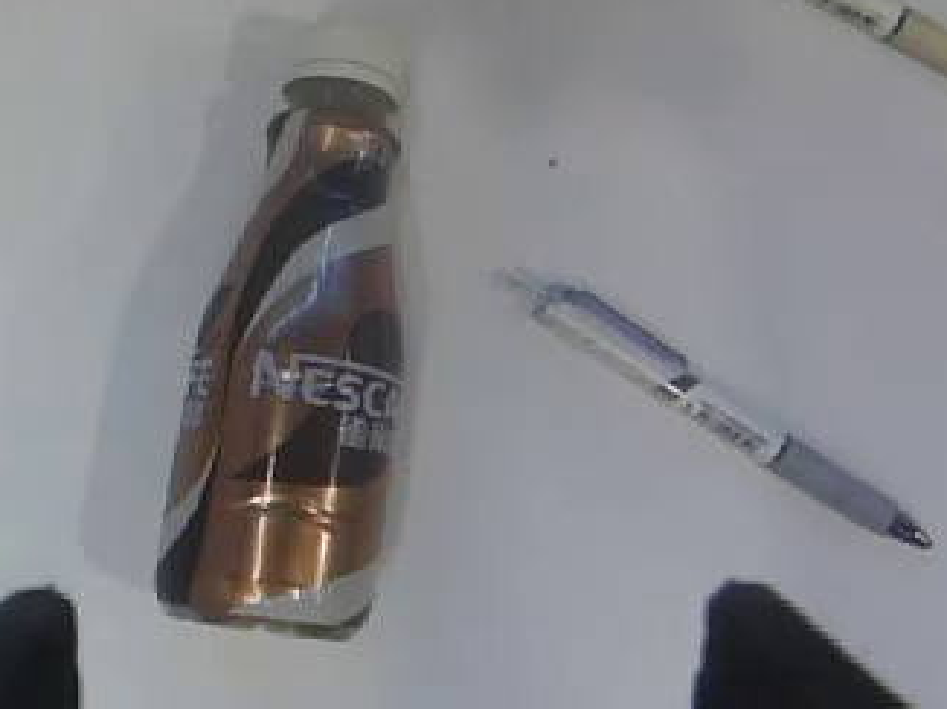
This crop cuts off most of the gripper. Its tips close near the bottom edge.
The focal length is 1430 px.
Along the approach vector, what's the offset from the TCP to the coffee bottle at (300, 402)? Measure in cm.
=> about 22.3 cm
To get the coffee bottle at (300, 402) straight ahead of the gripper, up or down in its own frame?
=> down
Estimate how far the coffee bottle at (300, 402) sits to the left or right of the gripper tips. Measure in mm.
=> left: 20 mm
